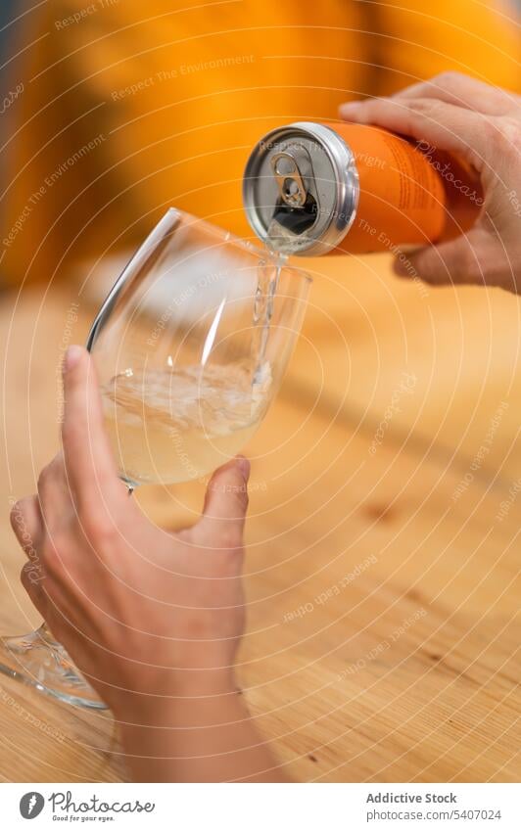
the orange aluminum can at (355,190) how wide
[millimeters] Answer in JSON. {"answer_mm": 54}
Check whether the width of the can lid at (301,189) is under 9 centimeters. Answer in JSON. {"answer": true}
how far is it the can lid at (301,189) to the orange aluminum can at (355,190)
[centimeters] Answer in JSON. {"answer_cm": 2.4}
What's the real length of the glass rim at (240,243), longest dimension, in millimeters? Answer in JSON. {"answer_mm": 64}
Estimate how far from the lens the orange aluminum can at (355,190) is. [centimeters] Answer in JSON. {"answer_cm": 57.4}
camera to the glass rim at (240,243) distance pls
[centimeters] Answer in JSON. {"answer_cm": 55.5}
